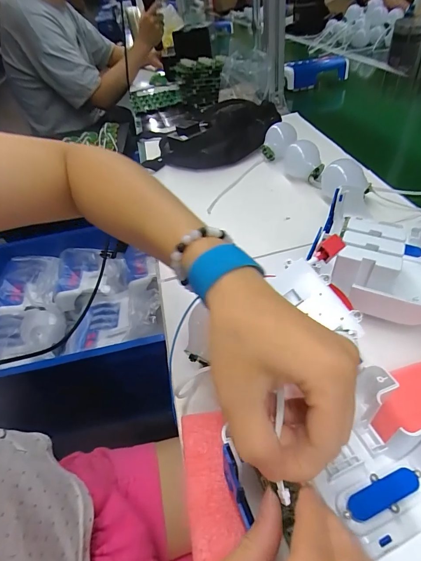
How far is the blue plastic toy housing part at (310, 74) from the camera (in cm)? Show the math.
Endpoints: (284, 77), (349, 66)
Physical size ≈ 18.4 cm
Apparent size = sqrt((349 - 284)^2 + (77 - 66)^2) = 66 px
Focal length ≈ 320 px
Depth = focal length * physical size / apparent size = 320 * 18.4 / 66 = 89.2 cm
